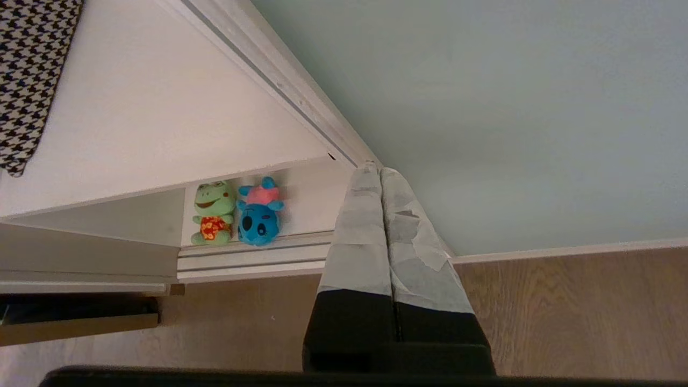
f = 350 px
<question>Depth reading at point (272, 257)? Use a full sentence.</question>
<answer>Point (272, 257) has a depth from the camera of 96.2 cm.</answer>
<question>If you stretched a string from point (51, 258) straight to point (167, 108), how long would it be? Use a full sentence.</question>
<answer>The distance from point (51, 258) to point (167, 108) is 48.1 cm.</answer>
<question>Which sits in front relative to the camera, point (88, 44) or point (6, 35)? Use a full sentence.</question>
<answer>Checking point (88, 44) against point (6, 35), the one with less depth is point (6, 35).</answer>
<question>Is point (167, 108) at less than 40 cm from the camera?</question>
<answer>no</answer>
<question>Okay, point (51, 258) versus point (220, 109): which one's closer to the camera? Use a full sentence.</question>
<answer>Between point (51, 258) and point (220, 109), the lens is nearest to point (220, 109).</answer>
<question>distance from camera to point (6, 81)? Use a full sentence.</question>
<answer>The distance from the camera to point (6, 81) is 57.2 cm.</answer>
